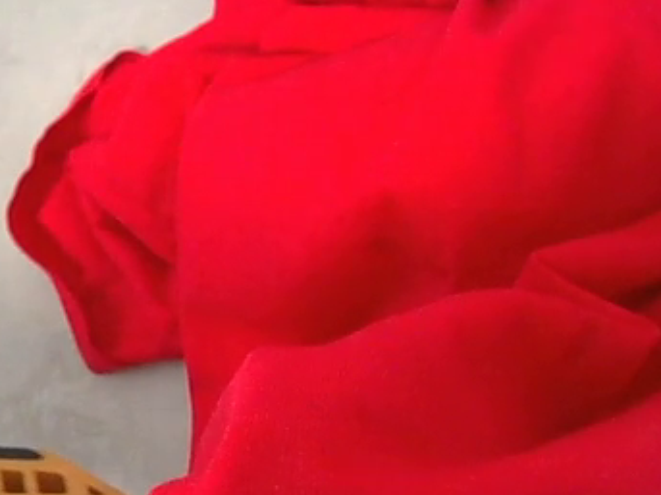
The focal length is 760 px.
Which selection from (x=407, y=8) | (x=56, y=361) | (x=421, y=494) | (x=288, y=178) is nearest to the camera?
(x=421, y=494)

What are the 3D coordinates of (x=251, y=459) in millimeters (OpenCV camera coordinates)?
(-9, 24, 84)

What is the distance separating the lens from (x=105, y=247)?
38.4 centimetres

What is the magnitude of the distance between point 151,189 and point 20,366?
14.1 cm

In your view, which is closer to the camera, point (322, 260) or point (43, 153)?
point (322, 260)

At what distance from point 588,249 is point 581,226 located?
1.2 cm

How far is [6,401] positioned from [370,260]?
0.26 meters

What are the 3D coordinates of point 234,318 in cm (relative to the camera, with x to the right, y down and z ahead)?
(-3.7, 2.7, 28.5)

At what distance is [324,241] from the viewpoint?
256 millimetres

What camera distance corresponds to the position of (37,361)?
40.4 centimetres

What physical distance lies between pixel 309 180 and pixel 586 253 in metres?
0.09

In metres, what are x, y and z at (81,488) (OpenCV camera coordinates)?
(-0.079, 0.077, 0.229)

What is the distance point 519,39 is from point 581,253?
65 millimetres

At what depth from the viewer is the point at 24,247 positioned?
1.320ft

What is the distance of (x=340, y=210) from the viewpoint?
0.25 meters

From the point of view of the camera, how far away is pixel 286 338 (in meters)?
0.27

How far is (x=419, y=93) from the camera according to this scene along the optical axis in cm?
24.7

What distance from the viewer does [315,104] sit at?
27.3 cm

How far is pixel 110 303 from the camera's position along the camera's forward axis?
0.38 metres

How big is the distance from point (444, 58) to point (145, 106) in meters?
0.17

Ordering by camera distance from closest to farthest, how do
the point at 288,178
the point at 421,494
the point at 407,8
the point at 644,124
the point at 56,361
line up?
1. the point at 421,494
2. the point at 644,124
3. the point at 288,178
4. the point at 407,8
5. the point at 56,361

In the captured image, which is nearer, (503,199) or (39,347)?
(503,199)

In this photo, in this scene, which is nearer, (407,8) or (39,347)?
(407,8)
